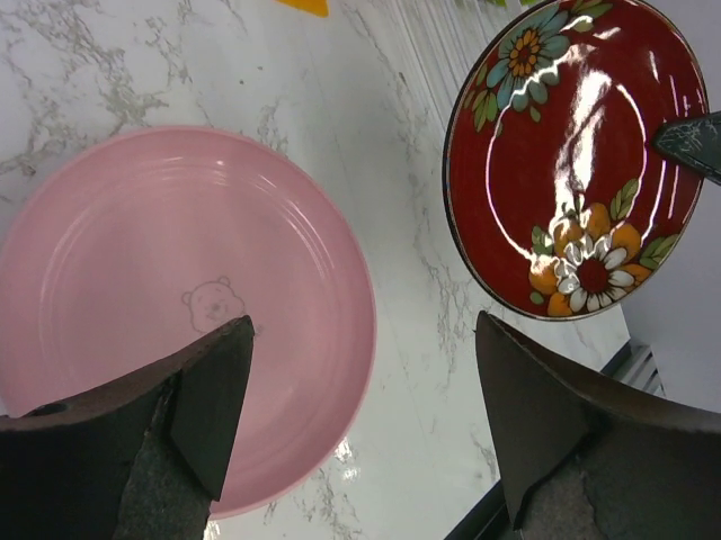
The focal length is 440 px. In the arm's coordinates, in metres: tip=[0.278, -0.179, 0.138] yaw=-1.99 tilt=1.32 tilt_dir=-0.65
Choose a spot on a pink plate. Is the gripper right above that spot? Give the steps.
Pink plate: at (174, 231)
Spot straight below the gripper: (211, 367)
Error right in the picture ≈ -0.031 m
Error up in the picture ≈ 0.070 m
Picture right, in the arm's axes = (cos(yaw), sin(yaw)) = (cos(-1.99), sin(-1.99)) = (-0.407, -0.913)
Picture up, in the arm's axes = (-sin(yaw), cos(yaw)) = (0.913, -0.407)
Move = error right * picture right + error up * picture up = -0.031 * (-0.407, -0.913) + 0.070 * (0.913, -0.407) = (0.077, 0.000) m
New position = tip + move = (0.278, -0.179) + (0.077, 0.000) = (0.355, -0.179) m
Distance to move = sqrt(0.077^2 + 0.000^2) = 0.077 m
Lined up (within 0.02 m)? 0.077 >= 0.02, so no
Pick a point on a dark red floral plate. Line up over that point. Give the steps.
Dark red floral plate: at (564, 205)
Spot straight below the gripper: (211, 367)
Error right in the picture ≈ 0.119 m
Error up in the picture ≈ 0.078 m
Picture right, in the arm's axes = (cos(yaw), sin(yaw)) = (cos(-1.99), sin(-1.99)) = (-0.407, -0.913)
Picture up, in the arm's axes = (-sin(yaw), cos(yaw)) = (0.913, -0.407)
Move = error right * picture right + error up * picture up = 0.119 * (-0.407, -0.913) + 0.078 * (0.913, -0.407) = (0.023, -0.140) m
New position = tip + move = (0.278, -0.179) + (0.023, -0.140) = (0.301, -0.319) m
Distance to move = sqrt(0.023^2 + (-0.140)^2) = 0.142 m
Already lined up (within 0.02 m)? 0.142 >= 0.02, so no
